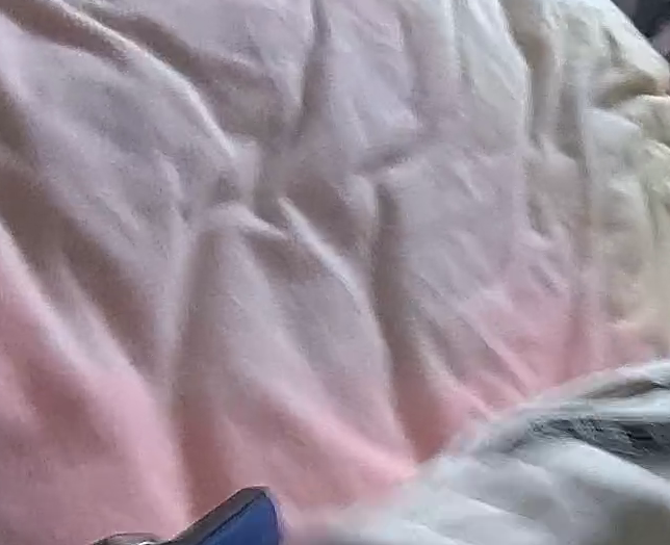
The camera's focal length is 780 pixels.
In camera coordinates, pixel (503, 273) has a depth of 30.5 cm.
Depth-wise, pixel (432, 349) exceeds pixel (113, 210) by 4.6 cm.
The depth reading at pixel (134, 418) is 19.3 cm.
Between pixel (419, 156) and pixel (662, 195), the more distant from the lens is pixel (662, 195).
